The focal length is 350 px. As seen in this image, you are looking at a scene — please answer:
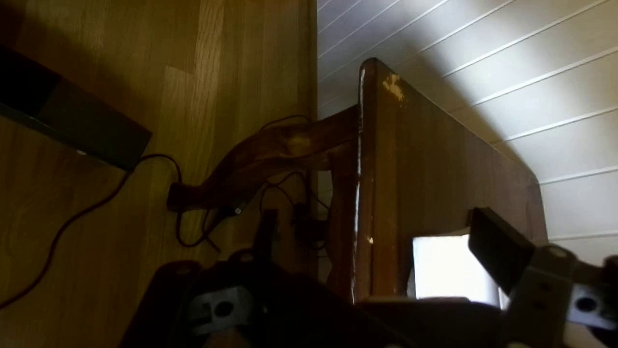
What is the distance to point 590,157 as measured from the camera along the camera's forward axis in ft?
1.55

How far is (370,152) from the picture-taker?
0.27m

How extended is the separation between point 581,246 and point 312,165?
14.71 inches

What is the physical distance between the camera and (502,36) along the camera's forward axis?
1.977ft

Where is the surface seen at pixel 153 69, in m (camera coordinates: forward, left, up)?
(0.710, 0.316, 0.215)

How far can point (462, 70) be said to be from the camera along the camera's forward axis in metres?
0.65

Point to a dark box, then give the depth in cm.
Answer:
(81, 110), 48.9 cm

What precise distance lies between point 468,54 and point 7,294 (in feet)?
2.73

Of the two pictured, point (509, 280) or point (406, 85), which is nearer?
point (509, 280)

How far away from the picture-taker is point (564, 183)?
48.9 centimetres

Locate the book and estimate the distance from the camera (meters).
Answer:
(439, 266), 0.210 meters

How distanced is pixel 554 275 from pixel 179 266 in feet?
0.35

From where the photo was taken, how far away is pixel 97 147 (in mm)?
504

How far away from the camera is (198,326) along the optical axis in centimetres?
10.9

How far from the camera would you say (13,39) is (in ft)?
1.88

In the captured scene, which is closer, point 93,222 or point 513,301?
point 513,301

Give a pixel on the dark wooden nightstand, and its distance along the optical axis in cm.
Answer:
[434, 164], 32.0 cm

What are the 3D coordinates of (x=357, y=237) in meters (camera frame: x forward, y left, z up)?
(0.245, -0.031, -0.042)

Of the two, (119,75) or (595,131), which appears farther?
(119,75)

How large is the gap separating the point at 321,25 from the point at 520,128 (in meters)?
0.68
